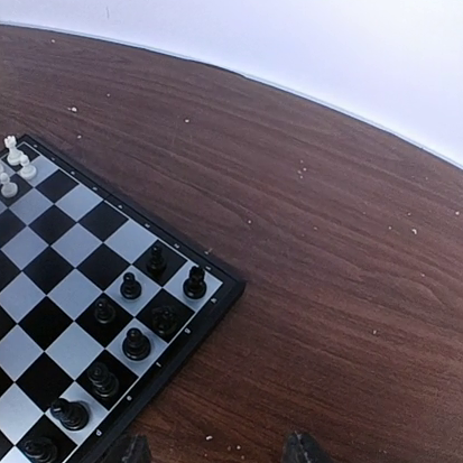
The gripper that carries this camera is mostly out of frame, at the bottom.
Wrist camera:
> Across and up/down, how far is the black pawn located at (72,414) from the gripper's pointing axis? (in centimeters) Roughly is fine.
Left 9 centimeters; down 9 centimeters.
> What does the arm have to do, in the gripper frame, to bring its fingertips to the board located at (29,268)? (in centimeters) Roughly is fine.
Left 15 centimeters; down 4 centimeters; forward 19 centimeters.
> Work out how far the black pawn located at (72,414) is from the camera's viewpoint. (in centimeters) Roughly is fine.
22 centimeters.
